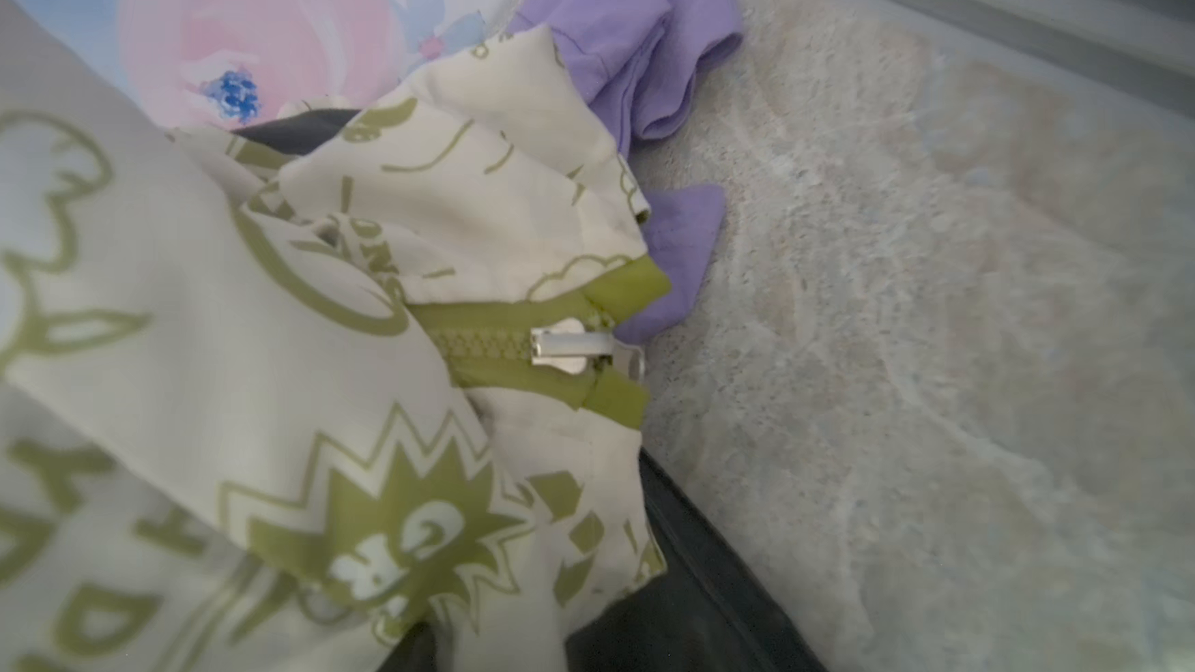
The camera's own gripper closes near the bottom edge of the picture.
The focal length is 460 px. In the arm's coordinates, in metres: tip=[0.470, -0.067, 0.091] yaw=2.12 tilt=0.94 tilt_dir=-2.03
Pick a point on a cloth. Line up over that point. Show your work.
Cloth: at (648, 47)
Where the gripper would land: (658, 612)
Offset right in the picture ≈ 0.012 m (measured parallel to the ground, though from here the point appears left of the landing spot)
Offset up in the picture ≈ 0.186 m
Picture right, in the arm's axes = (cos(yaw), sin(yaw)) = (cos(2.12), sin(2.12)) = (-0.522, 0.853)
Picture up, in the arm's axes = (-sin(yaw), cos(yaw)) = (-0.853, -0.522)
Move = offset right × picture right + offset up × picture up = 0.012 × (-0.522, 0.853) + 0.186 × (-0.853, -0.522) = (-0.165, -0.087) m
New position = tip + move = (0.470, -0.067) + (-0.165, -0.087) = (0.305, -0.154) m
Distance to move = √((-0.165)² + (-0.087)²) = 0.187 m
Lined up already (within 0.02 m)? 0.187 ≥ 0.02, so no
